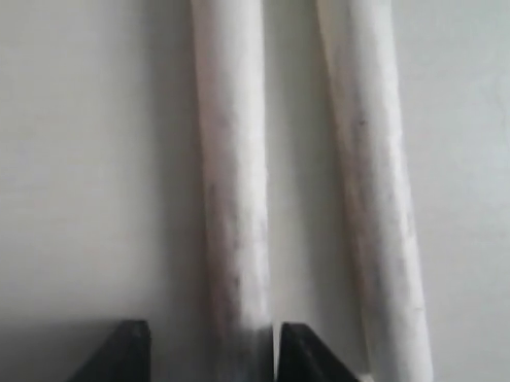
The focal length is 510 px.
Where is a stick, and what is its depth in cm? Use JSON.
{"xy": [228, 25], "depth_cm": 10.5}
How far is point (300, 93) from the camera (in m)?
0.113
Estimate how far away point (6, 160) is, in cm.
10.5
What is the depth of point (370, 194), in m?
0.120
